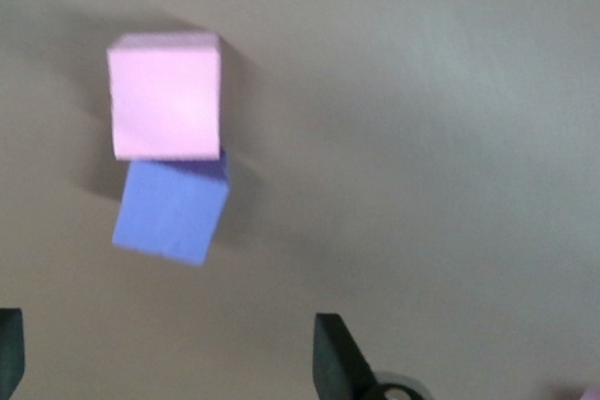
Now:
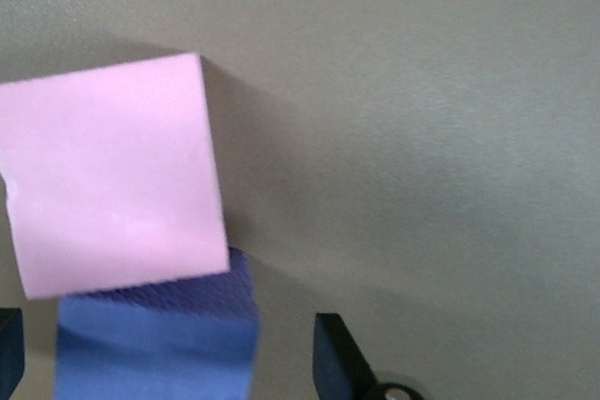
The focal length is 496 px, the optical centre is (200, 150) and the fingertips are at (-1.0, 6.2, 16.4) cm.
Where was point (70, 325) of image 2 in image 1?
[135, 173]
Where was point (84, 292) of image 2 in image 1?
[145, 159]
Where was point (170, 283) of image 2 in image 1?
[189, 161]
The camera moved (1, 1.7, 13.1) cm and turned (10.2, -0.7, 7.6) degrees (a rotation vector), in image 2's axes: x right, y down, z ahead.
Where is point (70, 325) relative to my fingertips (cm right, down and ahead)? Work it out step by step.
Same point in image 1: (135, 173)
Lens distortion: small
Corrected for the turn = (135, 173) rotated by (-10.2, 0.7, -7.6) degrees = (149, 271)
Shift in x = 149 - 70 = 79 px
Pixels from centre = 149 - 200 = -51 px
Depth = (focal length * move right - pixels from centre * move ahead) / shift = (496 * 1 - (-51) * 13.1) / 79 = (496 - (-668.1)) / 79 = 1164.1 / 79 = 14.7 cm
Right of the camera = (x - centre x) * depth / focal length = (70 - 200) * 14.7 / 496 = -3.9 cm
Down from the camera = (y - centre y) * depth / focal length = (325 - 150) * 14.7 / 496 = 5.2 cm
Offset = (right, down, depth) - fingertips = (-3.9, 5.2, 14.7) - (-1.0, 6.2, 16.4) = (-2.9, -1.0, -1.7) cm
Between the fingers? maybe
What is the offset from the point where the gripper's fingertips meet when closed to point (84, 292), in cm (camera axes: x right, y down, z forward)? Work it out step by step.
Same point in image 1: (145, 159)
Lens distortion: small
Corrected for the turn = (145, 159) rotated by (-10.2, 0.7, -7.6) degrees = (158, 255)
Shift in x = 158 - 84 = 74 px
Pixels from centre = 158 - 200 = -42 px
Depth = (focal length * move right - pixels from centre * move ahead) / shift = (496 * 1 - (-42) * 13.1) / 74 = (496 - (-550.2)) / 74 = 1046.2 / 74 = 14.1 cm
Right of the camera = (x - centre x) * depth / focal length = (84 - 200) * 14.1 / 496 = -3.3 cm
Down from the camera = (y - centre y) * depth / focal length = (292 - 150) * 14.1 / 496 = 4.0 cm
Offset = (right, down, depth) - fingertips = (-3.3, 4.0, 14.1) - (-1.0, 6.2, 16.4) = (-2.3, -2.2, -2.3) cm
Between the fingers? no
